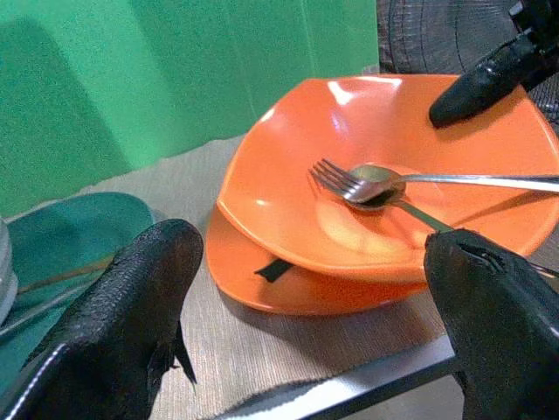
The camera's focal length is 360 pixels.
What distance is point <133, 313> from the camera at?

approx. 0.065 meters

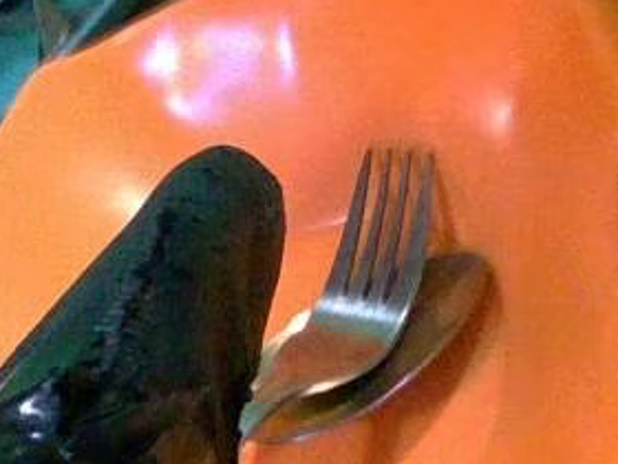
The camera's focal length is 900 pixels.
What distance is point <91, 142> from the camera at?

approx. 0.251 meters

